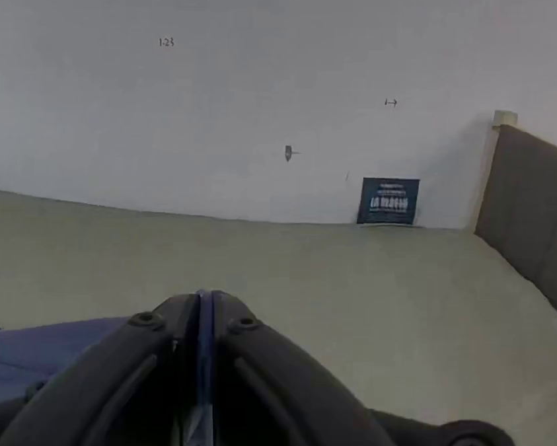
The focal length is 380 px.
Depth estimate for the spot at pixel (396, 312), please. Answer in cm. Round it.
I'd estimate 71 cm.
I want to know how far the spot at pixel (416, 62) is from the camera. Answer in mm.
918 mm or so.
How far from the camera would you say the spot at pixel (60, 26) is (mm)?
Roughly 793 mm.
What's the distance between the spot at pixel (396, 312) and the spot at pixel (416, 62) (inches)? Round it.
Roughly 25 in.
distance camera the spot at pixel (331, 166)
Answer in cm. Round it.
It's about 103 cm away.
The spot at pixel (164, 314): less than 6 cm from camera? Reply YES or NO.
NO
